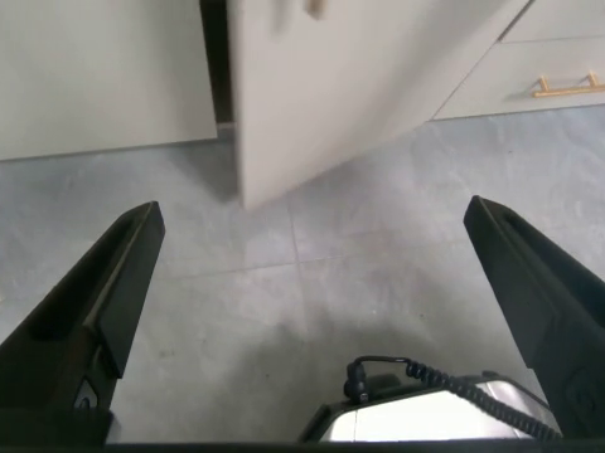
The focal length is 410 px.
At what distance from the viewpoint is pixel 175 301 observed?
2.396 ft

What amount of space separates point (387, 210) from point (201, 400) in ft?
1.637

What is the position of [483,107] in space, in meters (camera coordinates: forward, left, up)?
(0.765, -0.330, 0.218)

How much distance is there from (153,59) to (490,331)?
74.0 cm

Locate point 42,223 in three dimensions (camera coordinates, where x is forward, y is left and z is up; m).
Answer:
(0.727, 0.477, 0.006)

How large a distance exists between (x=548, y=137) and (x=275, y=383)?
2.582ft

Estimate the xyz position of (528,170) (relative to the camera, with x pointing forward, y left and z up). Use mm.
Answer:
(900, -485, 120)

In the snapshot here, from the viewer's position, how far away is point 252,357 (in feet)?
2.381

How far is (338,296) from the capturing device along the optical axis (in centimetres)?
77.6

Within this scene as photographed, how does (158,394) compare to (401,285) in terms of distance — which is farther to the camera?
(401,285)

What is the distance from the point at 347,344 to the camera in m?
0.755

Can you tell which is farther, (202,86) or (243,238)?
(243,238)

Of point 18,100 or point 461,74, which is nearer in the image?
point 18,100

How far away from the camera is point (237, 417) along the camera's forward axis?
0.697m

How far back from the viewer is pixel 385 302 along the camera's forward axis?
0.784 metres

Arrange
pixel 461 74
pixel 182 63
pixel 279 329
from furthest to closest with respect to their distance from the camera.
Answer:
pixel 279 329 → pixel 461 74 → pixel 182 63

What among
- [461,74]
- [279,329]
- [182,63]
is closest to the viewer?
[182,63]

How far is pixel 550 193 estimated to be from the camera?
892 mm

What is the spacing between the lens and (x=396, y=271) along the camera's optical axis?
0.804 metres

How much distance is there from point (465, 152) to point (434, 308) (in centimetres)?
34.4

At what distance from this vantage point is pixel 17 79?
472 millimetres

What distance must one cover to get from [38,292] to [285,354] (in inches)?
17.74

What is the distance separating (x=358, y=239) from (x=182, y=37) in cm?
49.1
